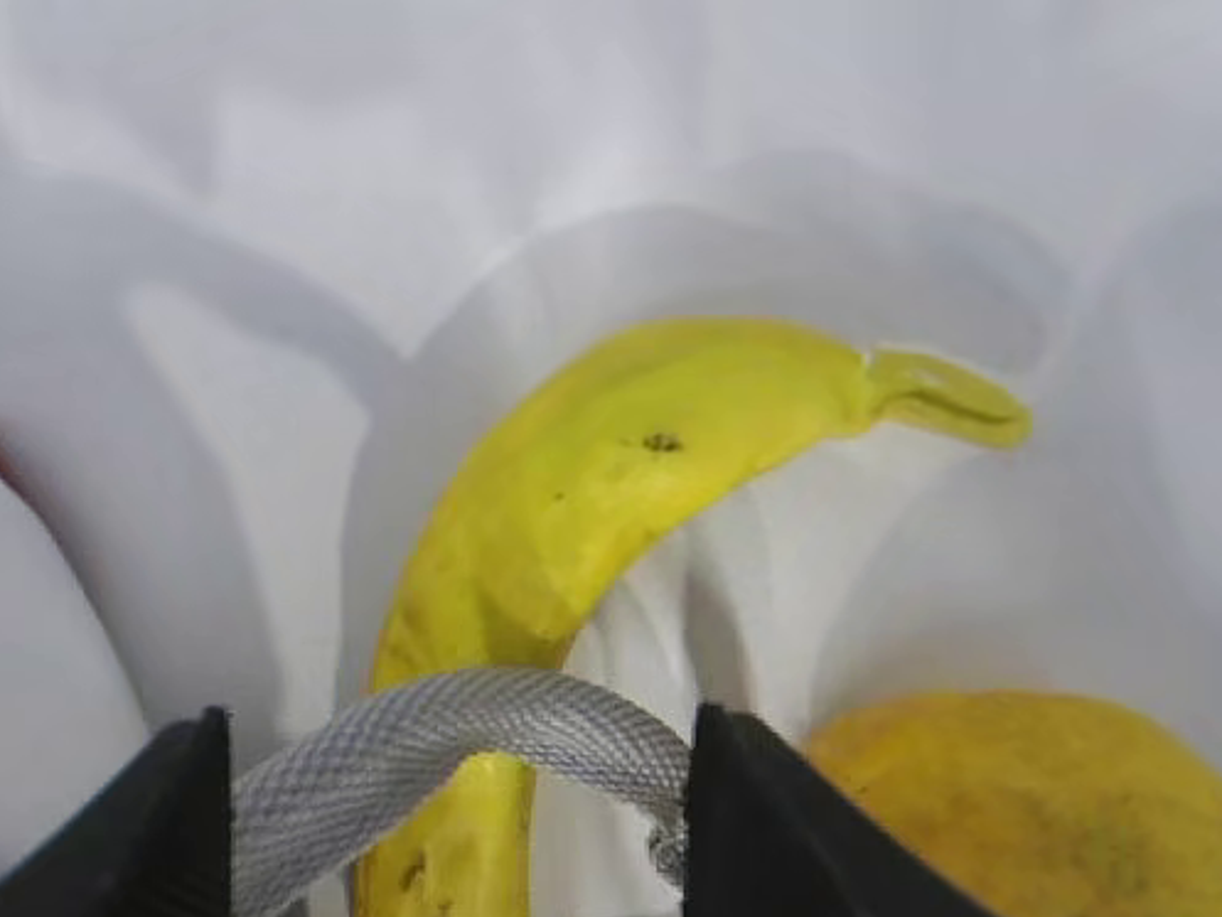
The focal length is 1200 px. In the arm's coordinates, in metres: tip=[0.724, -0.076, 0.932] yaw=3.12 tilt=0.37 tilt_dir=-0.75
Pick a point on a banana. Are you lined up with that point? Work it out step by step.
Banana: at (520, 566)
Spot straight below the gripper: (558, 640)
Offset right in the picture: about -0.005 m
Offset up in the picture: about 0.011 m
Picture right, in the arm's axes = (cos(yaw), sin(yaw)) = (cos(3.12), sin(3.12)) = (-1.000, 0.022)
Picture up, in the arm's axes = (-sin(yaw), cos(yaw)) = (-0.022, -1.000)
Move = offset right * picture right + offset up * picture up = -0.005 * (-1.000, 0.022) + 0.011 * (-0.022, -1.000) = (0.005, -0.011) m
New position = tip + move = (0.724, -0.076) + (0.005, -0.011) = (0.729, -0.087) m
Length of the move = sqrt(0.005^2 + (-0.011)^2) = 0.012 m
Lined up (within 0.02 m)? 0.012 < 0.02, so yes
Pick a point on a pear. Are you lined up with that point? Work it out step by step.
Pear: at (1048, 839)
Spot straight below the gripper: (558, 640)
Offset right in the picture: about 0.068 m
Offset up in the picture: about -0.023 m
Picture right, in the arm's axes = (cos(yaw), sin(yaw)) = (cos(3.12), sin(3.12)) = (-1.000, 0.022)
Picture up, in the arm's axes = (-sin(yaw), cos(yaw)) = (-0.022, -1.000)
Move = offset right * picture right + offset up * picture up = 0.068 * (-1.000, 0.022) + (-0.023) * (-0.022, -1.000) = (-0.067, 0.024) m
New position = tip + move = (0.724, -0.076) + (-0.067, 0.024) = (0.657, -0.052) m
Length of the move = sqrt((-0.067)^2 + 0.024^2) = 0.071 m
Lined up (within 0.02 m)? 0.071 >= 0.02, so no
